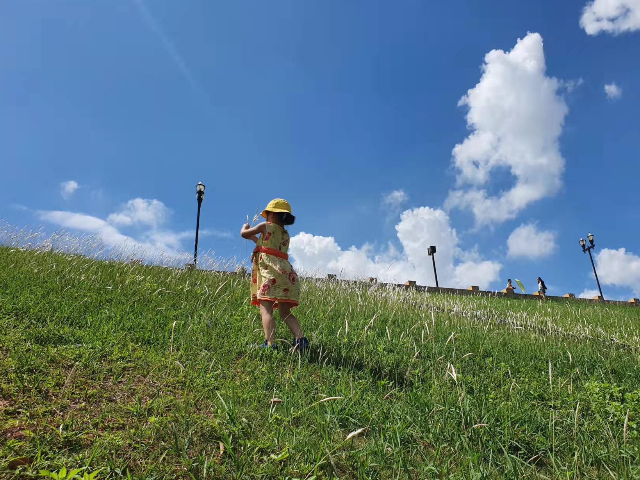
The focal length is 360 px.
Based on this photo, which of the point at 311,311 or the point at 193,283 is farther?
the point at 193,283

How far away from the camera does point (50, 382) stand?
10.3 ft

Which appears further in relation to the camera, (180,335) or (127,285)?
(127,285)

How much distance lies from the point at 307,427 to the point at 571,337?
7.10 metres

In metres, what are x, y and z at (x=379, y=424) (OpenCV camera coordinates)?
(0.51, 1.57, 3.07)

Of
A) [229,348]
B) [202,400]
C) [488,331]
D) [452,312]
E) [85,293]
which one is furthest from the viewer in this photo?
[452,312]

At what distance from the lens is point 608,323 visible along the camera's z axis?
10.7 m

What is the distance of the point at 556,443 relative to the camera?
316cm

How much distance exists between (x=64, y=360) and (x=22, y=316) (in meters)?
1.66

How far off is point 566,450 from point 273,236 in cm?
384

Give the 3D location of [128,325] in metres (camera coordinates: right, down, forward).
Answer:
(-2.47, 1.12, 4.72)

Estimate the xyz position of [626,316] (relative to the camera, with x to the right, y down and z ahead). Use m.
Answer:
(11.02, 2.79, 12.92)

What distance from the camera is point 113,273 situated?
7.72 m

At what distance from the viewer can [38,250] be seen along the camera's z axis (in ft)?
30.6

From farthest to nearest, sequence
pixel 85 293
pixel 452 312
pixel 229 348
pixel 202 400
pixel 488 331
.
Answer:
pixel 452 312
pixel 488 331
pixel 85 293
pixel 229 348
pixel 202 400

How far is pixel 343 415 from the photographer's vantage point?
10.3 feet

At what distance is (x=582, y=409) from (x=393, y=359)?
2.11 meters

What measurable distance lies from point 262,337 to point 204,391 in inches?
64.6

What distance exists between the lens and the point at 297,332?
15.3ft

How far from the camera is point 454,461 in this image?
9.26ft

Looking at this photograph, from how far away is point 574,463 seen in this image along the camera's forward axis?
2.40 metres

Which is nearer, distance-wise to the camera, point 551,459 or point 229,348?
point 551,459

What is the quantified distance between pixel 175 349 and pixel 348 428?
2.28m
